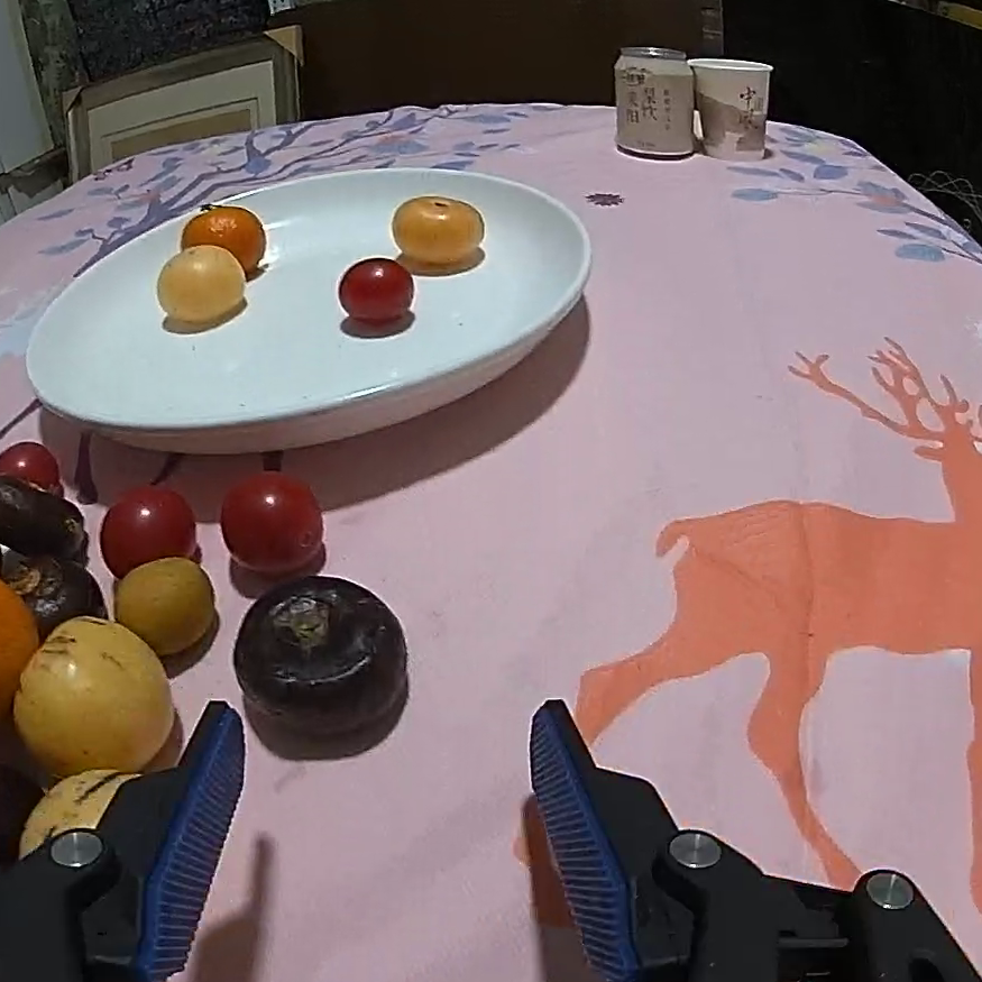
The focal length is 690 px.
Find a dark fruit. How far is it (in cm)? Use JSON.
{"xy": [319, 646], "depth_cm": 15.8}
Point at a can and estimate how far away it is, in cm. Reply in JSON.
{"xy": [655, 89], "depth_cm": 42.2}
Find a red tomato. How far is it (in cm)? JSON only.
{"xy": [269, 514], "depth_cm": 18.9}
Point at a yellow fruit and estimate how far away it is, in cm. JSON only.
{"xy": [94, 697], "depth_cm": 14.2}
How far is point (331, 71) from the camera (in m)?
1.22
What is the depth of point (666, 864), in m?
0.08
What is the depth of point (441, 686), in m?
0.17
